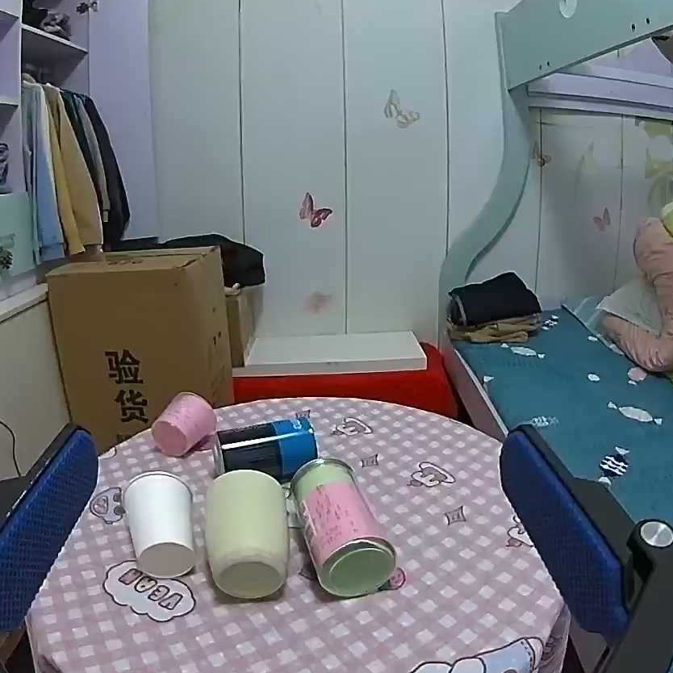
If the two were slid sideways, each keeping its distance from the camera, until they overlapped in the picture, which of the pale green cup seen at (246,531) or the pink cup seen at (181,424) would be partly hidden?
the pink cup
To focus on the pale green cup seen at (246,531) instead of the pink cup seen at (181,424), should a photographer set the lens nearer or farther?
nearer
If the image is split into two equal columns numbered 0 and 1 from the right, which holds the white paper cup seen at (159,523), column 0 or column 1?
column 1
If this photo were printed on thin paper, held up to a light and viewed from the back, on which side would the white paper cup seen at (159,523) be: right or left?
right
